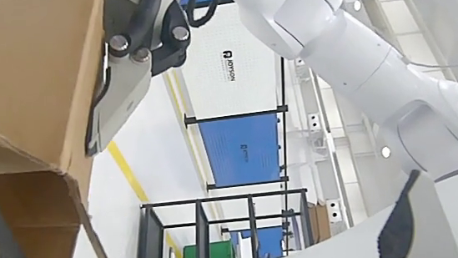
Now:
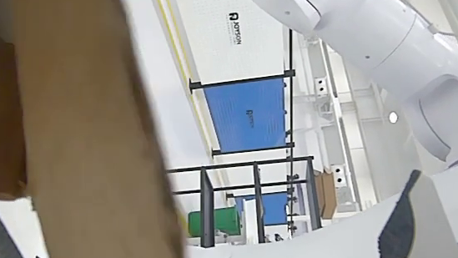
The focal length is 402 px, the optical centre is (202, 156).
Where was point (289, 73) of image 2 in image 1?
[282, 108]
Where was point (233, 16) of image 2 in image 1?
[226, 54]
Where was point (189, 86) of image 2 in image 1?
[184, 121]
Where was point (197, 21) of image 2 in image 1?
[193, 58]
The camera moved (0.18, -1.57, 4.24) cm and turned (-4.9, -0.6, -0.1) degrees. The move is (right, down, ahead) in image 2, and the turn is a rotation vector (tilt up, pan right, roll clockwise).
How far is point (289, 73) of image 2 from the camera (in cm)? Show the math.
Same point in image 1: (282, 108)
Lens distortion: small
With the camera's turn undone = (282, 108) rotated by (4.9, 0.6, 0.1) degrees = (288, 73)
Parallax in x = 288 − 289 = -1 px, too small to triangulate
Estimated depth ≈ 384.7 cm
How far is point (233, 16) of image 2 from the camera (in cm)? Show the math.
Same point in image 1: (226, 54)
Lens distortion: small
With the camera's turn undone = (226, 54) rotated by (4.9, 0.6, 0.1) degrees = (231, 16)
Parallax in x = 231 − 233 = -2 px, too small to triangulate
Estimated depth ≈ 349.6 cm
